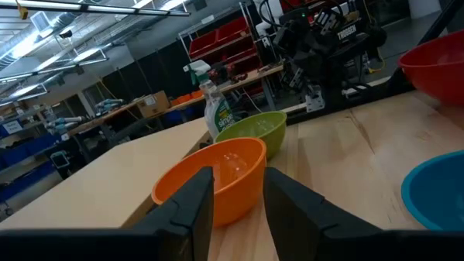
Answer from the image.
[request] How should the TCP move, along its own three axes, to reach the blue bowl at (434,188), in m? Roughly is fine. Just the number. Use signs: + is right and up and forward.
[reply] (0.23, -0.09, 0.14)
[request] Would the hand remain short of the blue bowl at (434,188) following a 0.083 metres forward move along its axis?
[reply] yes
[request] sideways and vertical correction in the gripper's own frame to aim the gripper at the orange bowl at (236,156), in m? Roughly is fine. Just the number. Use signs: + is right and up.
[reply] (0.02, -0.16)
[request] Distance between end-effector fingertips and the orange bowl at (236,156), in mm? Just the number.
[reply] 418
